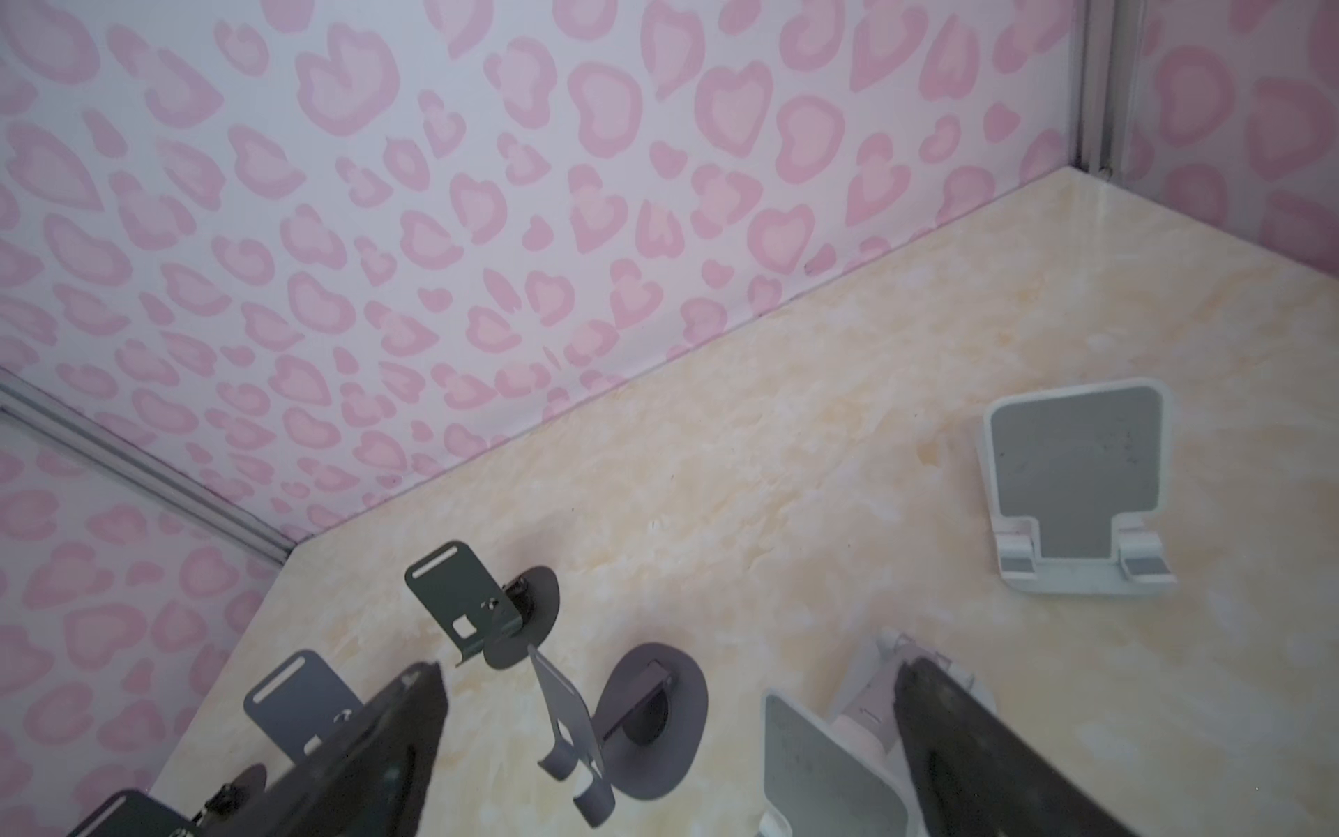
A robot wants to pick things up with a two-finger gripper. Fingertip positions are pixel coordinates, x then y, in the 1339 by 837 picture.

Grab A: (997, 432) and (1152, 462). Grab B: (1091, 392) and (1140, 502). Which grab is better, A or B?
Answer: B

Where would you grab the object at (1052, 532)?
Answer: [[971, 455], [1177, 426]]

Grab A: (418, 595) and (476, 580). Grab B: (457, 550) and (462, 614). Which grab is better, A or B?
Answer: B

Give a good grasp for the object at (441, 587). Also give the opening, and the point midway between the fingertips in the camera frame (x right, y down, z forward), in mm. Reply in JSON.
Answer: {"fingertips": [[434, 631], [478, 540]], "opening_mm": 70, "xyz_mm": [-162, 119, 367]}

